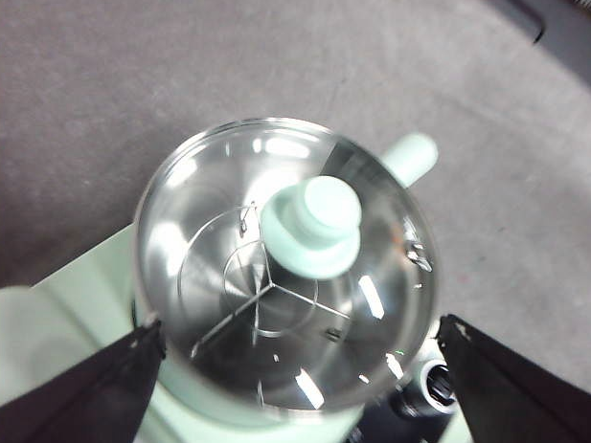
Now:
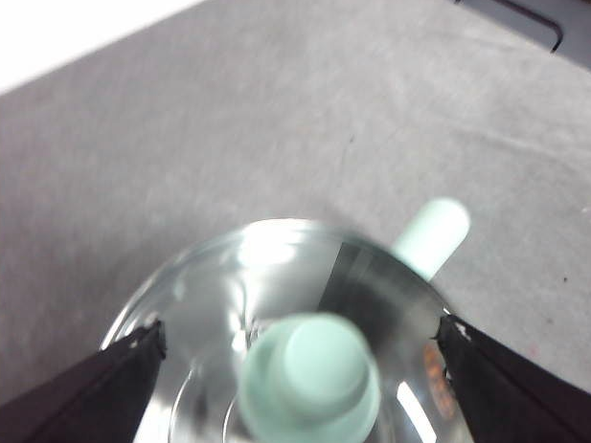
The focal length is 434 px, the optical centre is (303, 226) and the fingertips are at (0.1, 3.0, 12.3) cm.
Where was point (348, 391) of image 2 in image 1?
[345, 226]
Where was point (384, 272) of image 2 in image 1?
[369, 176]
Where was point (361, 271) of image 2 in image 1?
[350, 172]
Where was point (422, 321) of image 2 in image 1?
[393, 215]
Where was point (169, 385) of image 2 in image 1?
[188, 226]
